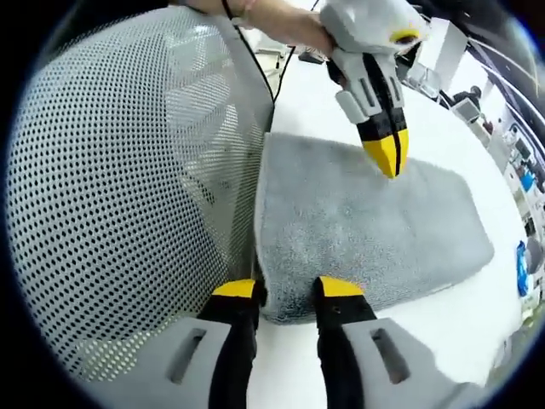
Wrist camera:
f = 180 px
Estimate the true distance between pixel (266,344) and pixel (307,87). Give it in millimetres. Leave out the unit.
427
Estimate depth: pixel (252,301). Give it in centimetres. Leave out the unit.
8.0
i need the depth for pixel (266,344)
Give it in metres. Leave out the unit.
0.096
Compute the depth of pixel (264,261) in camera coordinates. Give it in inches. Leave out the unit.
4.8
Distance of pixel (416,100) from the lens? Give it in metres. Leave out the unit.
0.487
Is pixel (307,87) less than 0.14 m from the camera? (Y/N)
N
